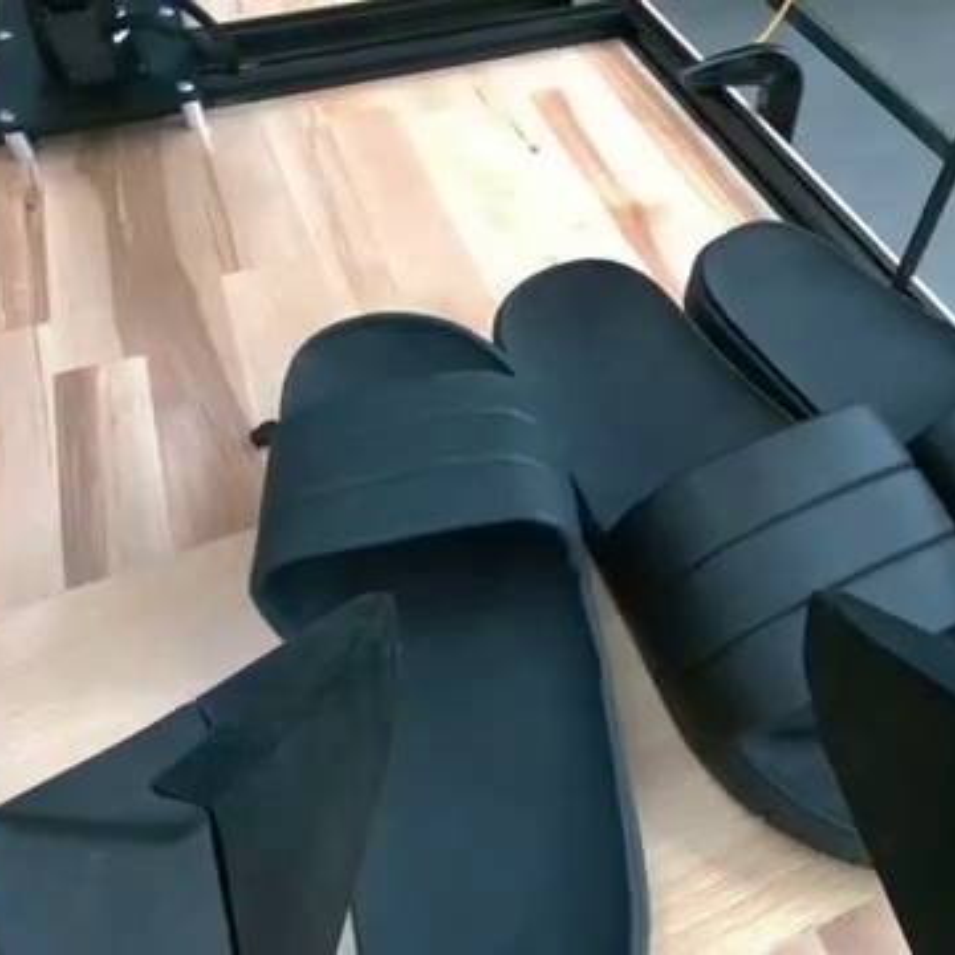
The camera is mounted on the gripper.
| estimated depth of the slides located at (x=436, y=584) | 11 in |
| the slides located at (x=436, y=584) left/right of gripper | Left |
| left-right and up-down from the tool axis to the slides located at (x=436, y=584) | Left by 2 in, down by 3 in |
